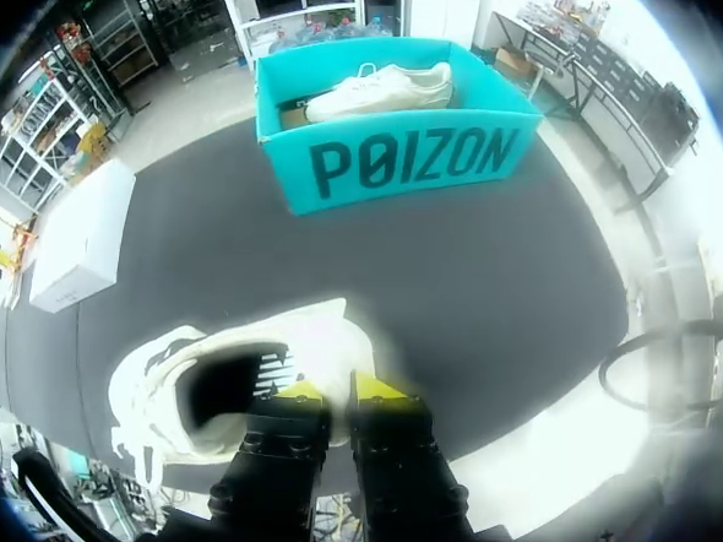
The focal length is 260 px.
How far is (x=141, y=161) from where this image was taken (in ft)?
4.902

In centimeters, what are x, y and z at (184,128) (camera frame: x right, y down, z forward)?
(-149.9, -125.8, 159.5)

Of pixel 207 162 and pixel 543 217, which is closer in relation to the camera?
pixel 543 217

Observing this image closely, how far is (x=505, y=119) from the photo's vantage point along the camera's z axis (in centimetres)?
26.9

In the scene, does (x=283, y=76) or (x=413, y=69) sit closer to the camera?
(x=283, y=76)

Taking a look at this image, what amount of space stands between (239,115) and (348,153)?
192.7cm

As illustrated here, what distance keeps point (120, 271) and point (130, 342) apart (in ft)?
0.513

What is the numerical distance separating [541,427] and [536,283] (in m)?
0.245

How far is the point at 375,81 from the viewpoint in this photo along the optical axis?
0.367m

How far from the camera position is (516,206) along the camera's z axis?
0.391 meters

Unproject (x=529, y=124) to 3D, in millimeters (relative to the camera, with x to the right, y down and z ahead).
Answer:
(255, -217, 279)

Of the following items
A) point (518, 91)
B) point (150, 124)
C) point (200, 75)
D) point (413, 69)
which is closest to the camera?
point (518, 91)

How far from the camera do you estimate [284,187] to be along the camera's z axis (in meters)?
0.313

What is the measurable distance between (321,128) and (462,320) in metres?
0.293

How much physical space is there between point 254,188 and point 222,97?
2.248 m

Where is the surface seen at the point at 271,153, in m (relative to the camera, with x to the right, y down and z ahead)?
(-0.098, -0.131, 0.255)

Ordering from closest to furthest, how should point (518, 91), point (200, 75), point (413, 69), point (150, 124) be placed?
point (518, 91), point (413, 69), point (150, 124), point (200, 75)

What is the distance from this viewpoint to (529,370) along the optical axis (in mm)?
299

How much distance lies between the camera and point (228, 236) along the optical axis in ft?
1.218

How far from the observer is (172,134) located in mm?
1582

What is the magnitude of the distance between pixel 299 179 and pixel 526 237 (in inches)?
14.44

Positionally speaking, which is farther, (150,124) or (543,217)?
(150,124)

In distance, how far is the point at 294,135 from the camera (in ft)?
0.794
